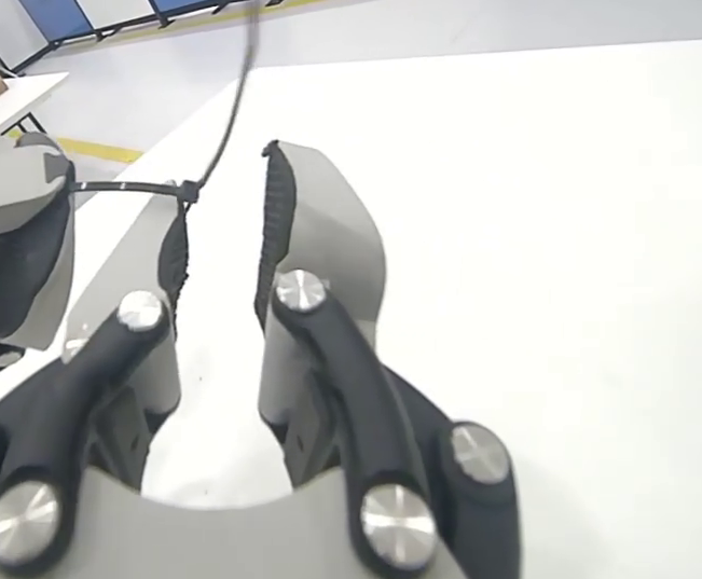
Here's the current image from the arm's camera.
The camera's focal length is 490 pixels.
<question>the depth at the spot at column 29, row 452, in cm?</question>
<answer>About 6.3 cm.</answer>
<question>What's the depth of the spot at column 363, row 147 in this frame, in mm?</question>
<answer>About 421 mm.</answer>
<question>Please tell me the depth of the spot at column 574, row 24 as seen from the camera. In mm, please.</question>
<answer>About 1611 mm.</answer>
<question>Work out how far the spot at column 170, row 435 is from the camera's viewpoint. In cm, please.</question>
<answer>About 30.3 cm.</answer>
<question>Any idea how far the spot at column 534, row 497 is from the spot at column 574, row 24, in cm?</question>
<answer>About 180.2 cm.</answer>
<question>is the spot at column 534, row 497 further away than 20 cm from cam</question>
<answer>Yes.</answer>
